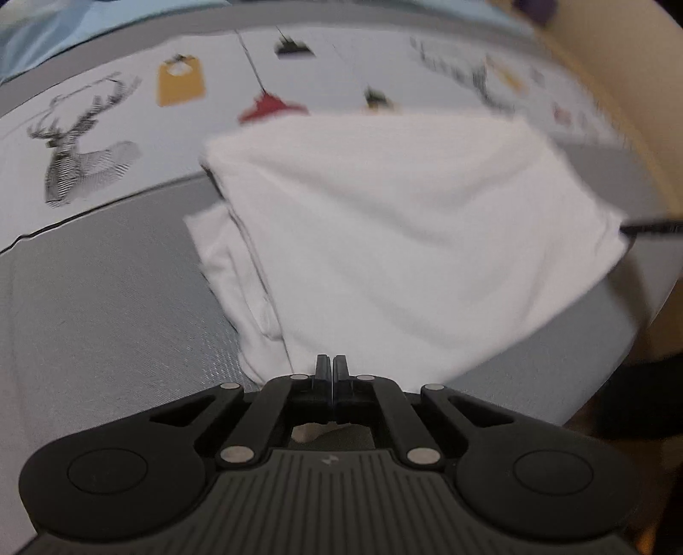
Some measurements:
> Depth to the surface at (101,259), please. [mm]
approx. 218 millimetres
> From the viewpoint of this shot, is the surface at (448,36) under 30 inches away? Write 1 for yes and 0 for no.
1
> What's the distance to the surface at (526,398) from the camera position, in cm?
approx. 23.4 centimetres
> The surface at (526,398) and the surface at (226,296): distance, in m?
approx. 0.265 metres
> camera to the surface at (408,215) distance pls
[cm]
approx. 26.1 centimetres
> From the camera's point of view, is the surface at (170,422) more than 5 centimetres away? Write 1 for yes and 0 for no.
1
